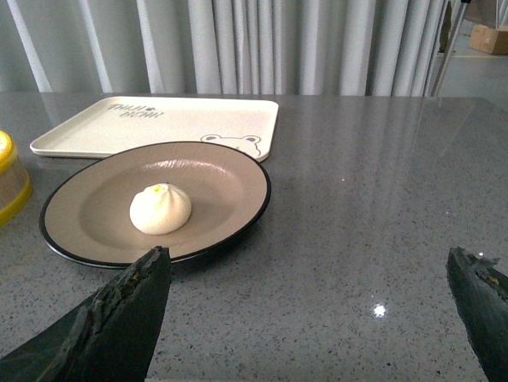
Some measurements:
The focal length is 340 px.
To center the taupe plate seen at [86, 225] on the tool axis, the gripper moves 18.7 centimetres to the left and 12.8 centimetres down.
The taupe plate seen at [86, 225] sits 29.0 centimetres from the gripper's fingertips.
